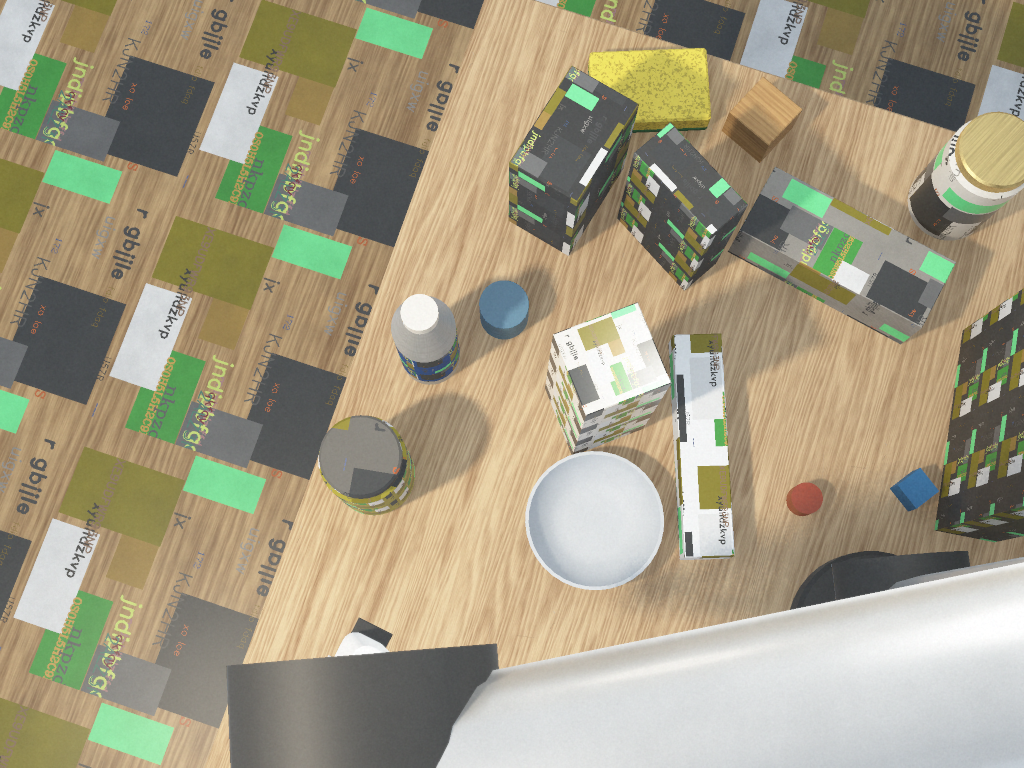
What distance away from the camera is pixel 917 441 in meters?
1.247

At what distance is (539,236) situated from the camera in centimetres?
127.3

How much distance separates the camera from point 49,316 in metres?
2.043

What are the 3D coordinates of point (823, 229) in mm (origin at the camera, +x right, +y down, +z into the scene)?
(274, -136, 1213)

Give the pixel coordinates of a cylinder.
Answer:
(504,309)

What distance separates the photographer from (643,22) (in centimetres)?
213.5

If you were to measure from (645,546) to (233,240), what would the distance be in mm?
1072

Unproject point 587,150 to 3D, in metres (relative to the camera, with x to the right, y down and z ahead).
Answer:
(0.062, -0.192, 1.130)

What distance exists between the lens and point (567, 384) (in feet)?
3.502

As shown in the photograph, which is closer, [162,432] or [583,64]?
[583,64]

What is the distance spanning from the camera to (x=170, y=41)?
2.125m

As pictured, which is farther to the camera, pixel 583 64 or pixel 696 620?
pixel 583 64

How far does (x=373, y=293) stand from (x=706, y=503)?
3.158 feet

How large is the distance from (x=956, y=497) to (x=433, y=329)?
1.554ft

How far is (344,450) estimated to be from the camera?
3.650 feet

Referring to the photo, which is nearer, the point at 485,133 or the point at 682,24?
the point at 485,133

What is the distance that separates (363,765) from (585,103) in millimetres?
756

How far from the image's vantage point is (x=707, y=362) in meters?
1.221
